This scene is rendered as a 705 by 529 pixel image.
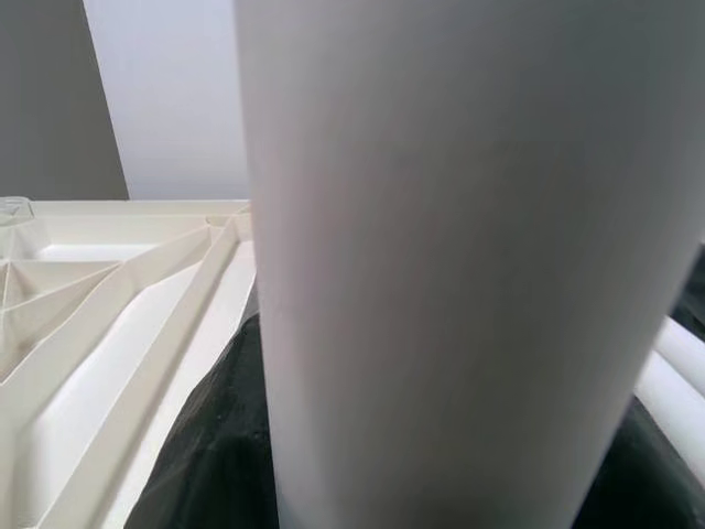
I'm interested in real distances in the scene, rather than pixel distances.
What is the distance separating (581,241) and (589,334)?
1.3cm

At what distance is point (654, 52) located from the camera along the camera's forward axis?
40 mm

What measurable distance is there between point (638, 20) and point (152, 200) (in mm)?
628

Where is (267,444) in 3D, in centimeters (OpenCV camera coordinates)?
(-1.1, 2.5, 6.0)

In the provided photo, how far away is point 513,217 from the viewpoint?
45 mm

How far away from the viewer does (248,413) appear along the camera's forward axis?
0.199ft

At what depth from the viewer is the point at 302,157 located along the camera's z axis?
48 millimetres

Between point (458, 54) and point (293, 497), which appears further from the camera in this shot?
point (293, 497)

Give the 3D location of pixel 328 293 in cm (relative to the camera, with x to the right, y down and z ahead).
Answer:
(-0.3, 0.4, 5.2)

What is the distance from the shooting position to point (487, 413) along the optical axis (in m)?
0.06

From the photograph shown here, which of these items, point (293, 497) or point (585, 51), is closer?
point (585, 51)

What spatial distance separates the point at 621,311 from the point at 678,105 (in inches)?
0.90

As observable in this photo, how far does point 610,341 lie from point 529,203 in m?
0.02

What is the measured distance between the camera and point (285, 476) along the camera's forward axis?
2.42 inches

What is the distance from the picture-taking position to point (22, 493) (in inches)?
9.40

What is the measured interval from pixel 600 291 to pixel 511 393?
16 millimetres

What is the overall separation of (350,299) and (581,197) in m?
0.03

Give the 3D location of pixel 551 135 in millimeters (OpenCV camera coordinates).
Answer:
(19, -12, 42)

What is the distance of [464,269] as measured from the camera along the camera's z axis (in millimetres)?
48

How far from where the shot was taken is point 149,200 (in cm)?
59.4
